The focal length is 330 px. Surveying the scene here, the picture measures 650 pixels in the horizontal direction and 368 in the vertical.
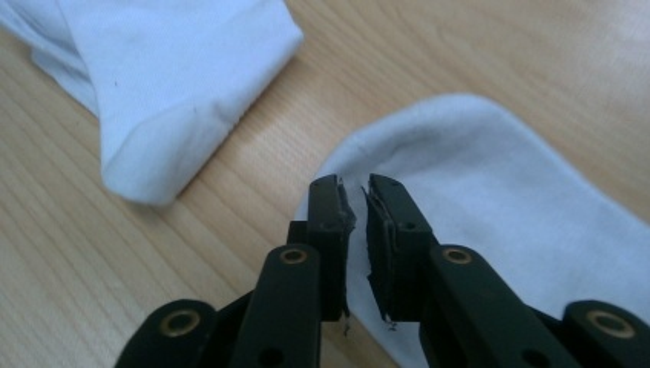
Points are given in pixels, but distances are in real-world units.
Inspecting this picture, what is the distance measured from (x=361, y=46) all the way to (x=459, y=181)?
7.9 centimetres

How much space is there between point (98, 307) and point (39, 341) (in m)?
0.022

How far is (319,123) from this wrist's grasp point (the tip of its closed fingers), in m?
0.038

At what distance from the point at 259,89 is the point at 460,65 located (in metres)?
0.082

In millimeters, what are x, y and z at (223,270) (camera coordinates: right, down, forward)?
(-35, 30, 116)

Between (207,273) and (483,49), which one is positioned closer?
(207,273)

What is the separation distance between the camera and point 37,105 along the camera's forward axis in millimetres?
152

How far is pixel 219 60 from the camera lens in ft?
0.407

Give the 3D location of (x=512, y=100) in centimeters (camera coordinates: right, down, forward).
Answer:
(7.2, -3.2, 12.7)

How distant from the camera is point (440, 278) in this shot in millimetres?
63

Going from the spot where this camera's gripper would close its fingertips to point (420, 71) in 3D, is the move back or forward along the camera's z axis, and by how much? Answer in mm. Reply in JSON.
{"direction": "forward", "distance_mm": 24}

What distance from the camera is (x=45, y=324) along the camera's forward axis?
116 millimetres

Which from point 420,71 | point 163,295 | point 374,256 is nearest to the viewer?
point 374,256

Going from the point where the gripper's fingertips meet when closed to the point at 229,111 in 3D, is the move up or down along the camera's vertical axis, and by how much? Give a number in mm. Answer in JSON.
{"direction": "up", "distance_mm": 34}

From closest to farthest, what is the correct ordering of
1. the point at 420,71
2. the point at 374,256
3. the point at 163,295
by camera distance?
1. the point at 374,256
2. the point at 163,295
3. the point at 420,71

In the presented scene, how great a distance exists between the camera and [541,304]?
8.4 cm

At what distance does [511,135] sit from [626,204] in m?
0.051

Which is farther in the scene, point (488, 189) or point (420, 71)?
point (420, 71)

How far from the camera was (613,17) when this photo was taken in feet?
0.444

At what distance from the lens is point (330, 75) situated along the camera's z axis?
0.460ft

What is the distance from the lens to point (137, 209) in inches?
5.03

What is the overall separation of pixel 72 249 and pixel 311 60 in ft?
0.395

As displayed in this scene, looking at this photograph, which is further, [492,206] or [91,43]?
[91,43]

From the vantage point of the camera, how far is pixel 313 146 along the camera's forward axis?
0.129 meters

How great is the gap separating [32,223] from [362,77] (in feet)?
0.473

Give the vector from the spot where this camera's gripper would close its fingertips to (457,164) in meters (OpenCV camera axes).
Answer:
(0.030, -0.012, -0.015)

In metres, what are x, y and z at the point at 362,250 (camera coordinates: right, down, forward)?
(0.011, 0.019, 0.093)
